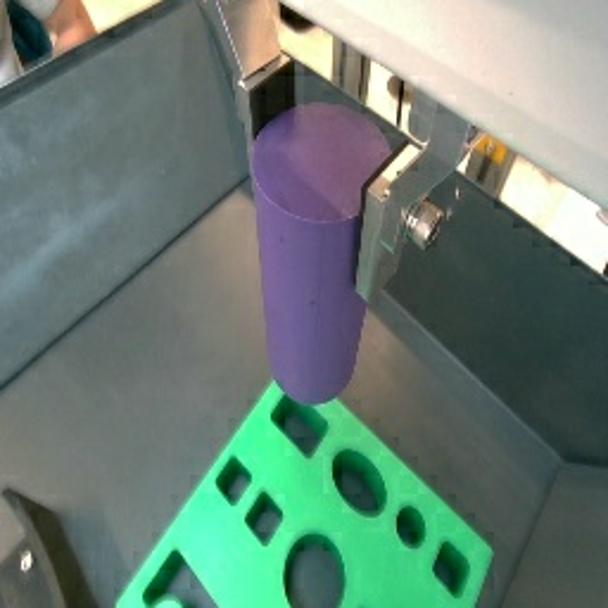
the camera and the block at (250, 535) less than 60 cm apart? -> yes
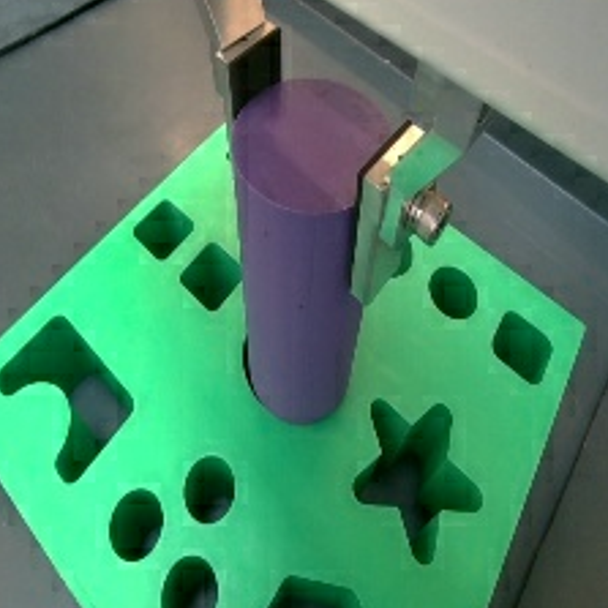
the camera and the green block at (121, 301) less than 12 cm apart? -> no
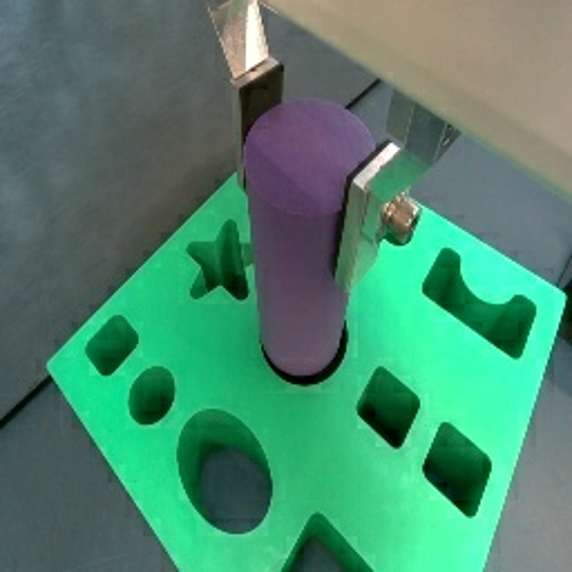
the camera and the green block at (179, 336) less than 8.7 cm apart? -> no
